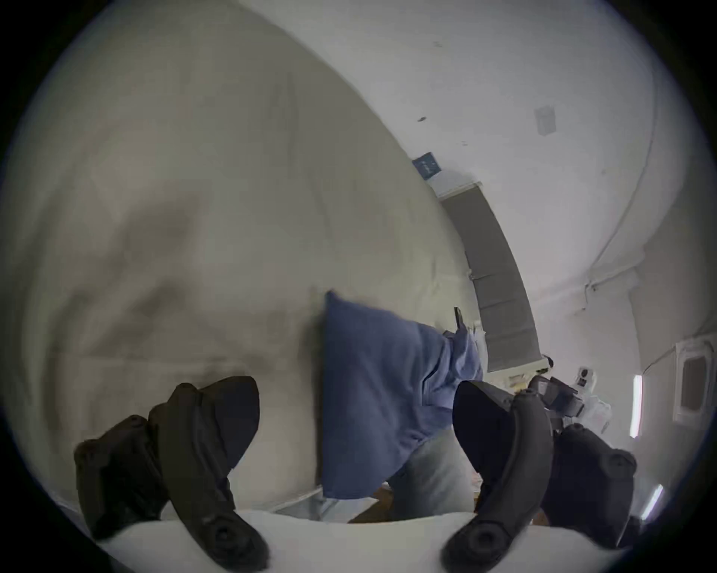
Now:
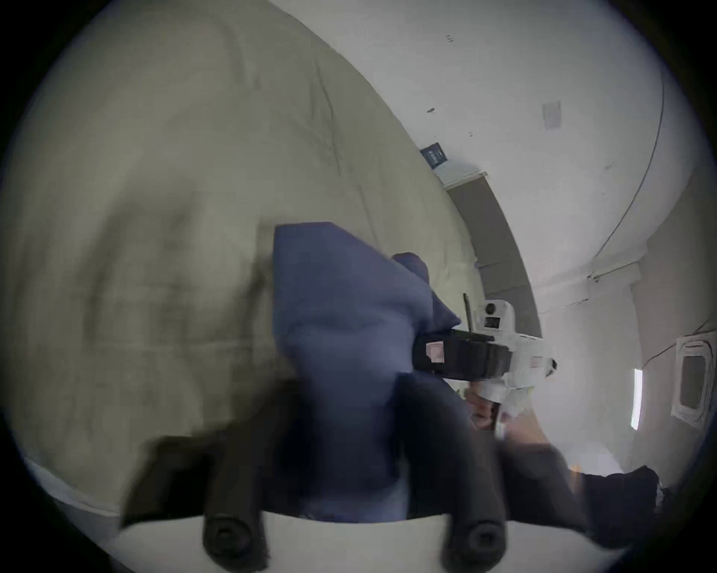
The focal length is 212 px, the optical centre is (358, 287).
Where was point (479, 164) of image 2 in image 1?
[473, 174]
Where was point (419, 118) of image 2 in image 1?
[410, 128]
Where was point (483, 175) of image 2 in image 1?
[477, 184]
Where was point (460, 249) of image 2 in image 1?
[453, 260]
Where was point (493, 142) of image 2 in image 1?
[486, 151]
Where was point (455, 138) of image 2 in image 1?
[448, 149]
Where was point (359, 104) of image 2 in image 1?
[343, 109]
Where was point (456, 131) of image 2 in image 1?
[449, 140]
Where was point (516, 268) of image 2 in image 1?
[511, 280]
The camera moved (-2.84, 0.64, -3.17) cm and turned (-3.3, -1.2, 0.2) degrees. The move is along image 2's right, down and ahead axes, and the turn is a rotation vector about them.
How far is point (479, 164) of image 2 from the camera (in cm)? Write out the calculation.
In image 1: (473, 174)
Lens distortion: too large to triangulate
Depth by eye ≈ 115.2 cm
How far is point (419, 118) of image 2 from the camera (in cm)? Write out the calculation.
In image 1: (410, 128)
Lens distortion: too large to triangulate
Depth by eye ≈ 87.8 cm
